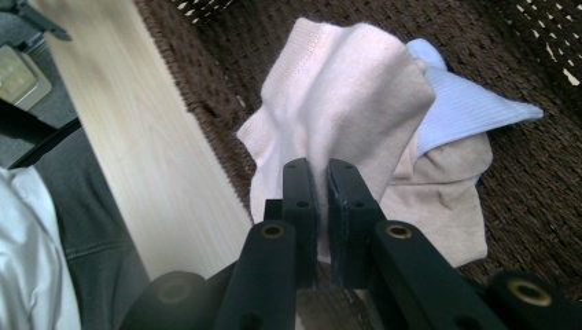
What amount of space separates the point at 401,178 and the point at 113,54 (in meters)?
0.341

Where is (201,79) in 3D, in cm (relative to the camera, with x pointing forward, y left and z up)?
(21.8, 6.5, 6.4)

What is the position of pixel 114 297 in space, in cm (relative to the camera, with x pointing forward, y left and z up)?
(37.1, 22.0, -16.5)

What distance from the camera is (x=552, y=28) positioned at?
0.234m

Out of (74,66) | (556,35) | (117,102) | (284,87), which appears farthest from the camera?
(74,66)

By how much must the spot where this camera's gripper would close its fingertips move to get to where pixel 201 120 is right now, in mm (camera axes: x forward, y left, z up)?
(67, 63, 36)

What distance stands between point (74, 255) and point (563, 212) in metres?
0.512

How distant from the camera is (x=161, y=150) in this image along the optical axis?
30.8 centimetres

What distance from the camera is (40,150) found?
0.543 m

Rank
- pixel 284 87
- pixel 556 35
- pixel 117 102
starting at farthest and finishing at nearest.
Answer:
pixel 117 102 → pixel 556 35 → pixel 284 87

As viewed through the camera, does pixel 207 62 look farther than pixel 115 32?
No

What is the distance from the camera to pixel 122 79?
334 mm

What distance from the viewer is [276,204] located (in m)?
0.091

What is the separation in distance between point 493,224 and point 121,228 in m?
0.446

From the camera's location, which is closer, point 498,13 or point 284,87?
point 284,87

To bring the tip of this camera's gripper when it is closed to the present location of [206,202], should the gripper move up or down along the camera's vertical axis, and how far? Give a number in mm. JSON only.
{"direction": "down", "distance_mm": 28}

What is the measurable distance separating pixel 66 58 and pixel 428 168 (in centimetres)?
41.7

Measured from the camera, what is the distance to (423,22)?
275 mm

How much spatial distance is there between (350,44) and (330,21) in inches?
8.07

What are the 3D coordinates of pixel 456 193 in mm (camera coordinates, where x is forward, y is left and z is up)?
(223, -125, -21)

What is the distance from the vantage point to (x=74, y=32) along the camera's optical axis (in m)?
0.359

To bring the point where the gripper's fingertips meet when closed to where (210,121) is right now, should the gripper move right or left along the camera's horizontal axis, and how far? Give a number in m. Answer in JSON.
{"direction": "left", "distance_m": 0.058}

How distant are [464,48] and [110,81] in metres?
0.367

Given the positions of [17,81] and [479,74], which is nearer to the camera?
[479,74]

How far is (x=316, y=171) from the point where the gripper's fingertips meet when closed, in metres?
0.006

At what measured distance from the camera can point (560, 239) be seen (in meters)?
0.227

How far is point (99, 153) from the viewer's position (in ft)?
1.061
